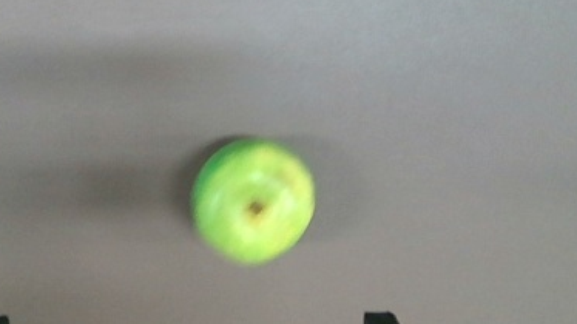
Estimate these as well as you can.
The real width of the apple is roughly 8.3 cm.
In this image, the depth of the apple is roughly 38.2 cm.
